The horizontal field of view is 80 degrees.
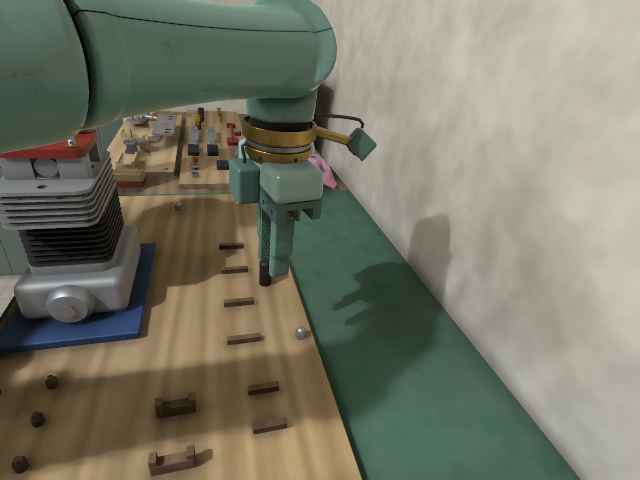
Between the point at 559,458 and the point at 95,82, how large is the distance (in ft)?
1.784

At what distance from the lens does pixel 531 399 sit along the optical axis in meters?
0.478

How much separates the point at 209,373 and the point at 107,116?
1.163 ft

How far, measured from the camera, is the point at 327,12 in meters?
1.160

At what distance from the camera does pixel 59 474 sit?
1.149ft

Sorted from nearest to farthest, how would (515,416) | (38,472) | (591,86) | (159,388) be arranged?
(38,472)
(591,86)
(159,388)
(515,416)

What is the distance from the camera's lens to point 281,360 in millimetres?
488

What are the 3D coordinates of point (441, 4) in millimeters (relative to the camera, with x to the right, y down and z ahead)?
(194, -377, 611)

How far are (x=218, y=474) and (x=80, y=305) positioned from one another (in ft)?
0.890

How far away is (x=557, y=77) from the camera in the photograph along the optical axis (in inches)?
16.46

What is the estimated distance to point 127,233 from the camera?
588 millimetres

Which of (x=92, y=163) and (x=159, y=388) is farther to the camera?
(x=92, y=163)

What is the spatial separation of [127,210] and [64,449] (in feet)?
1.702

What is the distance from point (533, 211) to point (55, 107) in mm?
474

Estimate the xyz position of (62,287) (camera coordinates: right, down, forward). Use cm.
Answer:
(-31.8, 5.9, 47.2)

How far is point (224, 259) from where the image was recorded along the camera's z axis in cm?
67.0

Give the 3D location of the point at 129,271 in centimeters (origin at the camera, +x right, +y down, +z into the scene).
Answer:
(-26.9, 4.4, 53.9)

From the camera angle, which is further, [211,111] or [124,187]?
[211,111]

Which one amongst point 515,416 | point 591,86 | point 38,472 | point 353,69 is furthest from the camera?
point 353,69

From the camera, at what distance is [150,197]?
0.851 m

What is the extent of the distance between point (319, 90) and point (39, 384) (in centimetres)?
113.0

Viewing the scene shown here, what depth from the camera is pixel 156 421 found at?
1.321 ft

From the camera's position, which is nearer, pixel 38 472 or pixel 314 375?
pixel 38 472
